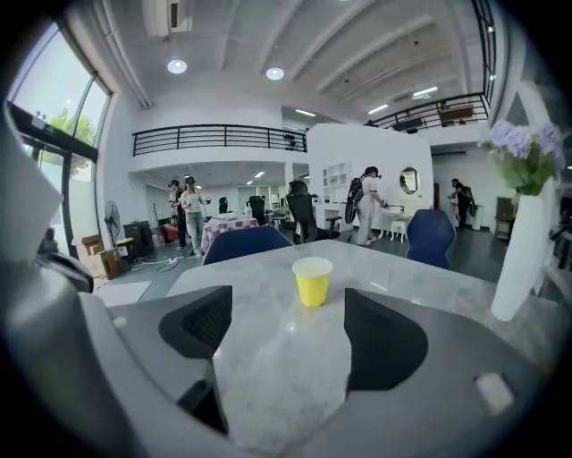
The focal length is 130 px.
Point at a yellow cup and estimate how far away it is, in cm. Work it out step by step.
Location: (310, 271)
Opposite edges: (312, 257), (312, 306)
Apparent size = 306 - 257 = 49 px
True size ≈ 9.6 cm
Depth = focal length · true size / apparent size = 130 · 9.6 / 49 = 25.5 cm
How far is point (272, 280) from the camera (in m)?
0.334
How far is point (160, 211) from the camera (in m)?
4.819
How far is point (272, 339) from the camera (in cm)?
16.6
